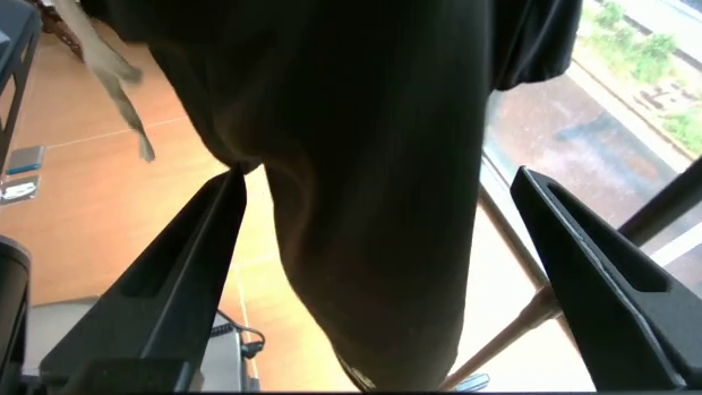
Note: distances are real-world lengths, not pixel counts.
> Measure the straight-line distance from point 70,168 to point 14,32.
1.19 m
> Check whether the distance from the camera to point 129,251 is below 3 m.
Yes
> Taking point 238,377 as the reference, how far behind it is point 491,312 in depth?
0.41 m
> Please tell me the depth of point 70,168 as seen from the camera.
1.42 m
